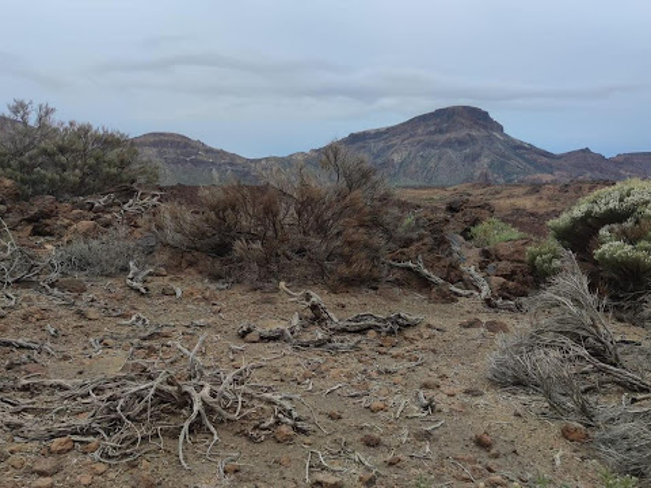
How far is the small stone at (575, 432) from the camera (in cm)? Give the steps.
Opposite edges: (560, 431), (589, 435)
Real size ≈ 19.4 cm
Size in the image = √((589 − 560)² + (435 − 431)²) = 29 px
Focal length ≈ 590 px
Distance from the camera = focal length × real size / size in the image = 590 × 19.4 / 29 = 394.7 cm
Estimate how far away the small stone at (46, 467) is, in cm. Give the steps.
Opposite edges: (32, 468), (61, 465)
Real size ≈ 14.6 cm
Size in the image = √((61 − 32)² + (468 − 465)²) = 29 px
Distance from the camera = focal length × real size / size in the image = 590 × 14.6 / 29 = 297.0 cm
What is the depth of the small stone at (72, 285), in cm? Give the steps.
Opposite edges: (54, 282), (88, 288)
Real size ≈ 36.9 cm
Size in the image = √((88 − 54)² + (288 − 282)²) = 35 px
Distance from the camera = focal length × real size / size in the image = 590 × 36.9 / 35 = 622.0 cm
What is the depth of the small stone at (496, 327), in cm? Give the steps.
Opposite edges: (483, 326), (508, 326)
Real size ≈ 26.1 cm
Size in the image = 508 − 483 = 25 px
Distance from the camera = focal length × real size / size in the image = 590 × 26.1 / 25 = 616.0 cm
